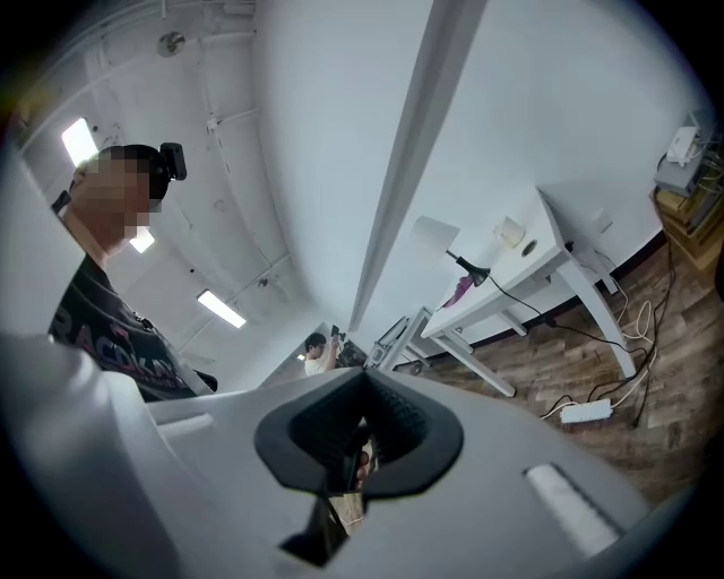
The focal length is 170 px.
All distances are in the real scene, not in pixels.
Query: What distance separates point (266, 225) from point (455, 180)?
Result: 2.43m
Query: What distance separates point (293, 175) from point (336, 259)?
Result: 0.99m
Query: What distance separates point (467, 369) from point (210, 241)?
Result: 3.31m
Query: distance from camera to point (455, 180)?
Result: 0.78m
